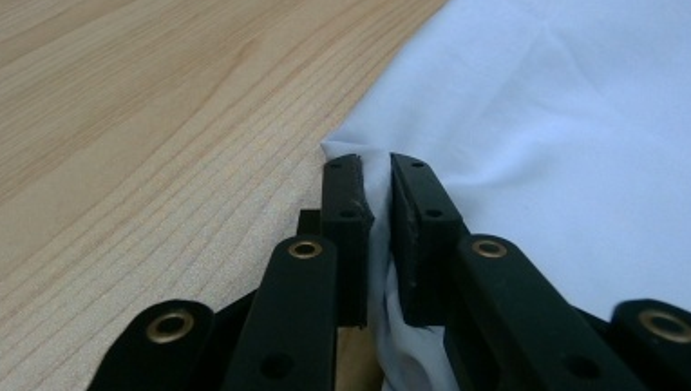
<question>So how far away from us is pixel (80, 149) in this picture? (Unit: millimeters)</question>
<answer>roughly 121 mm</answer>
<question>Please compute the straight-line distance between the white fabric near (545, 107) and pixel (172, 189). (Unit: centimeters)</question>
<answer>roughly 11.8 cm</answer>
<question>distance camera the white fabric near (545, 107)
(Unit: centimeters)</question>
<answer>roughly 12.4 cm</answer>
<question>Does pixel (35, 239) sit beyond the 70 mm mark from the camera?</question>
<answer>yes</answer>
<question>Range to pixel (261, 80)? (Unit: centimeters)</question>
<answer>roughly 13.7 cm</answer>
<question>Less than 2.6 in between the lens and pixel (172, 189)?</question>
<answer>no</answer>
